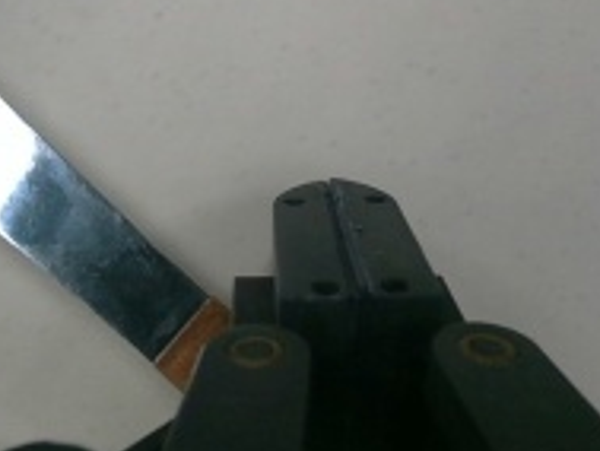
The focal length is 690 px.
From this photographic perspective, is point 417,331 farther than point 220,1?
No

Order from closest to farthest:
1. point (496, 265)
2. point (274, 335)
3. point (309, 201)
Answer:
point (274, 335), point (309, 201), point (496, 265)

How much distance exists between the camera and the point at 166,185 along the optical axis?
0.367 feet

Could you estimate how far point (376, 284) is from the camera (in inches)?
3.05

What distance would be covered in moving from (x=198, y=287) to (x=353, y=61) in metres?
0.05

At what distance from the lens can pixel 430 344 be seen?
0.07 meters

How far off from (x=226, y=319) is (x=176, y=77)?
1.59 inches

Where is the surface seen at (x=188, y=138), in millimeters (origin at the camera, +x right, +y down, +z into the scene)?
(-18, -15, 113)

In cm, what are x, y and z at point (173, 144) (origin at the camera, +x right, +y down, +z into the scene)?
(-2.1, -1.3, 11.2)

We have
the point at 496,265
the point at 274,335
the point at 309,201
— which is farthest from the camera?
the point at 496,265

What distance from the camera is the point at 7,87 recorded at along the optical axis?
4.24 inches

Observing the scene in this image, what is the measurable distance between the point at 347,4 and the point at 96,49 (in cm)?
4.4

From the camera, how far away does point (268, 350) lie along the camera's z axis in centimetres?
7.0

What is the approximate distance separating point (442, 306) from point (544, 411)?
0.02 m

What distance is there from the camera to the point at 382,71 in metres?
0.12

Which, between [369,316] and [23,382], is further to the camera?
[23,382]

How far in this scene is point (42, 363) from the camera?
0.11 meters

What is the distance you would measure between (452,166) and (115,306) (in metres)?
0.06

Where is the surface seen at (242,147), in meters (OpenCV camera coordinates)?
(-0.010, -0.013, 0.115)

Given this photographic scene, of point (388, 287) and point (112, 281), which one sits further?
point (112, 281)

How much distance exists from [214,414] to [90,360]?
54 mm

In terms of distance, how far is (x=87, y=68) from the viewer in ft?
0.36

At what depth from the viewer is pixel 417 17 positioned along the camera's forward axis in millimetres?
122
